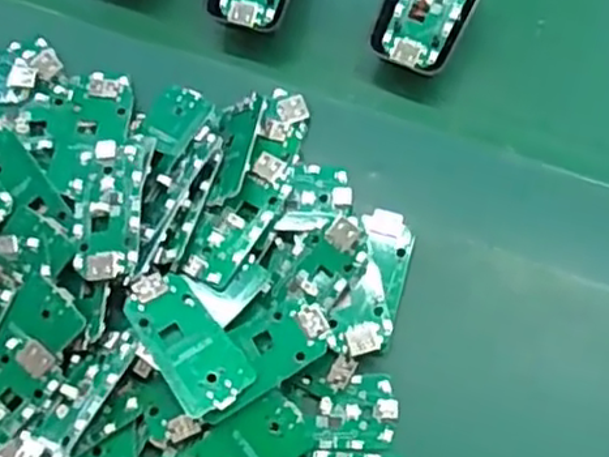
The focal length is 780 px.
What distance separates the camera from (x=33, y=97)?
0.388 metres

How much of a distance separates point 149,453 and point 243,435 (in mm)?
42

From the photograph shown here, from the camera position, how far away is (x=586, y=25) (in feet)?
1.346

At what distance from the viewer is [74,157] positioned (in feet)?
1.212

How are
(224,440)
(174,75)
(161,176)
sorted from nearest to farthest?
(224,440)
(161,176)
(174,75)

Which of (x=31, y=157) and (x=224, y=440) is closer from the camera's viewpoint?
(x=224, y=440)

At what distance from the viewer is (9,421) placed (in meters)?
0.336

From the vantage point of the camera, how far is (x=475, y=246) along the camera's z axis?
14.14 inches

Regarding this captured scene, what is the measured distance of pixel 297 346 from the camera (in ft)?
1.074

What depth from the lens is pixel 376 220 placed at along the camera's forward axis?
1.176ft

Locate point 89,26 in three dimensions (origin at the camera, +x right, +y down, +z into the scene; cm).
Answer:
(-11.2, -10.5, 42.4)

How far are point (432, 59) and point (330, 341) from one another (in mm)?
151

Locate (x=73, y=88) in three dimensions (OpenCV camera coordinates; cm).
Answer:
(-11.2, -6.8, 39.4)

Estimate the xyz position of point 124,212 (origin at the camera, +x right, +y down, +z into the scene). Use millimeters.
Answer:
(-79, -7, 351)

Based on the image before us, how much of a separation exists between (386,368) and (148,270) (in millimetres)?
112

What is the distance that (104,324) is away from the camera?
34.3 cm

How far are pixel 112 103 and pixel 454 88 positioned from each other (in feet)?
0.558

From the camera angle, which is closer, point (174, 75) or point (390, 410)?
point (390, 410)

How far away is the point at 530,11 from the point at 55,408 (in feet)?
1.008

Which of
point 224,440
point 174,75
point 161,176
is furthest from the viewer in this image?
point 174,75

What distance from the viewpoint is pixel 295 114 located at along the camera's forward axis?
0.384 metres
